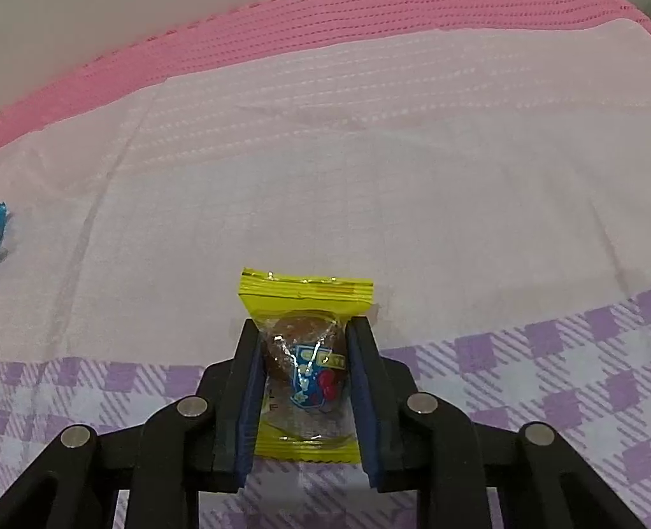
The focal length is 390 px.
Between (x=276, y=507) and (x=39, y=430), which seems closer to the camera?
(x=276, y=507)

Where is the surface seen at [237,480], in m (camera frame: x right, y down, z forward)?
(-0.017, 0.042, 0.067)

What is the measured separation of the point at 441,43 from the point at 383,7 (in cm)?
9.3

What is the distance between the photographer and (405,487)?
7.0cm

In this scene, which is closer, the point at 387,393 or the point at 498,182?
the point at 387,393

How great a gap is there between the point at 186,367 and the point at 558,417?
12.7 centimetres

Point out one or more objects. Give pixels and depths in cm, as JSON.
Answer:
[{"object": "yellow-wrapped snack", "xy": [306, 303], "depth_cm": 12.1}]

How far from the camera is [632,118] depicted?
17.3 centimetres

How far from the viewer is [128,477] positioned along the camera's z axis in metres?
0.065

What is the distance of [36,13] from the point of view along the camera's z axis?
0.314 metres

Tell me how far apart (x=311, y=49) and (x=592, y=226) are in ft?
0.775

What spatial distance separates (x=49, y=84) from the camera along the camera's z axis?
0.384 metres

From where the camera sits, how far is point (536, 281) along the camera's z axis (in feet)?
0.427

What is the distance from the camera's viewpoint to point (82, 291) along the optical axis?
0.533ft

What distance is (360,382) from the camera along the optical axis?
0.317 ft

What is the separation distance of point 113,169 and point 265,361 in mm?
185

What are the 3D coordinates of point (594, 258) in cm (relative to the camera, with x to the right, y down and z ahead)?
(10.7, 0.0, 13.0)

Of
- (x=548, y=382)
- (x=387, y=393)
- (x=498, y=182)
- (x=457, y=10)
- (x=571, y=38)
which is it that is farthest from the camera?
(x=457, y=10)
